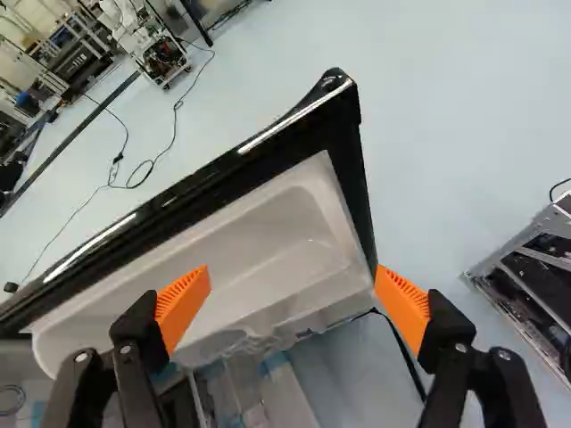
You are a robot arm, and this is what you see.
From the camera's viewpoint, the closer of the spot at pixel (439,221) and the spot at pixel (142,49) is the spot at pixel (439,221).
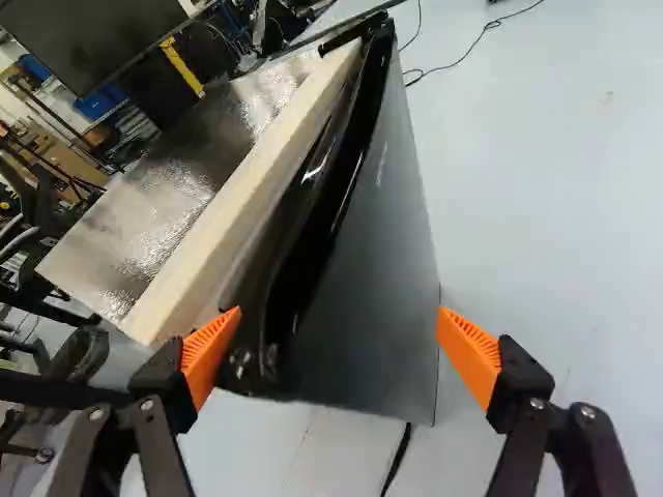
From the camera's viewpoint, the closer of the spot at pixel (79,40) and the spot at pixel (563,284) is the spot at pixel (563,284).
